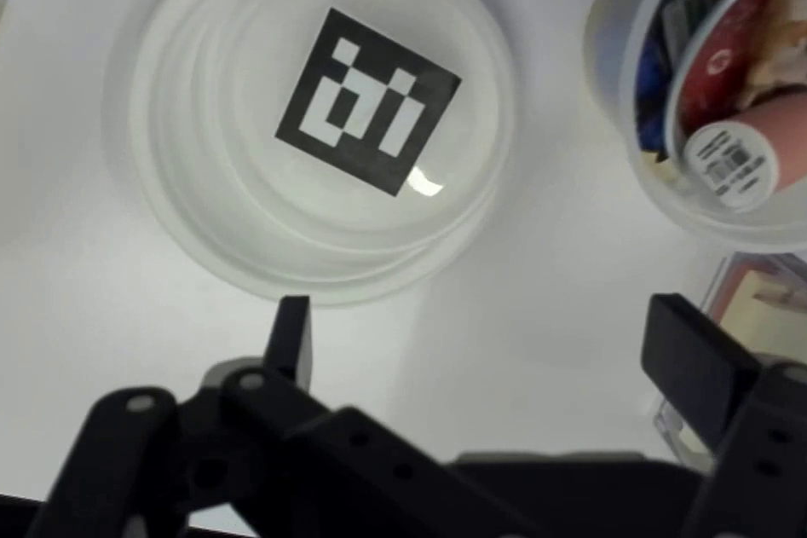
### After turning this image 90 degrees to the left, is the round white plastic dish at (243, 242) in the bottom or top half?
bottom

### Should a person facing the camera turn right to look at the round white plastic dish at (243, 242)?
yes

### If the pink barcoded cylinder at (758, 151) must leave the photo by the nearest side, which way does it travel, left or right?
right

